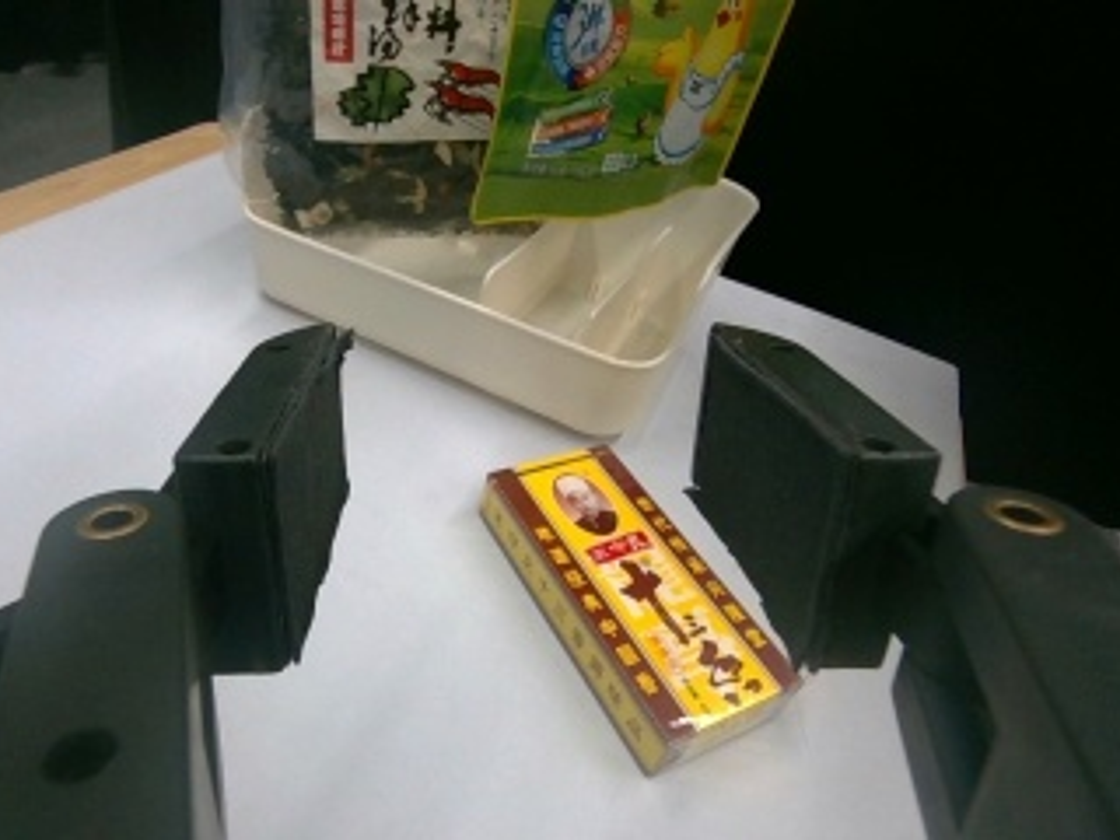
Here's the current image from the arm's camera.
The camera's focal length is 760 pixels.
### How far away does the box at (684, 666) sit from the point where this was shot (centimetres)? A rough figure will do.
25 centimetres

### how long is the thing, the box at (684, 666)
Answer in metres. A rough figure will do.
0.12 metres

